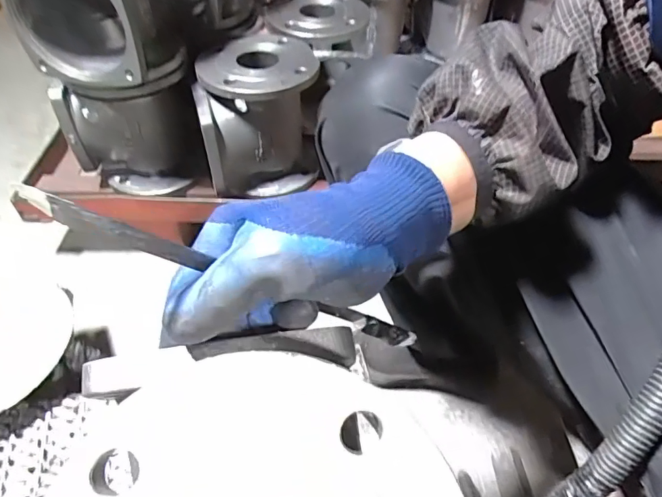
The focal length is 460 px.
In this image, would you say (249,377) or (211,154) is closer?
(249,377)

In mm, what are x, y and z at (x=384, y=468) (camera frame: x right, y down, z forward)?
(22, 92, 194)

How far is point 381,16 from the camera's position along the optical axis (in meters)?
0.986

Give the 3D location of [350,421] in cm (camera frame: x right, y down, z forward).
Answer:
(0.9, 7.4, 19.9)

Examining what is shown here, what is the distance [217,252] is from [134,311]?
76.6 centimetres

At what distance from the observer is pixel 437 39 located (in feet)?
3.371

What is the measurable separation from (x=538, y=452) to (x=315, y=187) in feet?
1.719

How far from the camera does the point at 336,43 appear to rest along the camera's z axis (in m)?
0.774

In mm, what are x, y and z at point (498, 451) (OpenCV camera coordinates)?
(218, 264, 604)

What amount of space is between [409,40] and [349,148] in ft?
3.095

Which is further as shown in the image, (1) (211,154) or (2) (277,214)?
(1) (211,154)

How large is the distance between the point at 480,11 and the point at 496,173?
893 millimetres

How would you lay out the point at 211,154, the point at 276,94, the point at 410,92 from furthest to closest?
the point at 211,154
the point at 276,94
the point at 410,92

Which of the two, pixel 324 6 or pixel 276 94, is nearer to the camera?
pixel 276 94

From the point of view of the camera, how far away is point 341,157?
0.359 meters

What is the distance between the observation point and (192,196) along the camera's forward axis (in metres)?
0.762

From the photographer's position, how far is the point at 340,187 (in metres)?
0.227

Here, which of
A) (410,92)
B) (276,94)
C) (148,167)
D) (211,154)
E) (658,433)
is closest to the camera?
(658,433)

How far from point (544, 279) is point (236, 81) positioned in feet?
1.617

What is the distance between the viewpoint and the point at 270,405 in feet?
0.658

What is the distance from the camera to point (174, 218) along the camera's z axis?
0.757 m

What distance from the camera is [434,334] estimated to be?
1.703 ft

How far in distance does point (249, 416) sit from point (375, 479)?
0.194ft
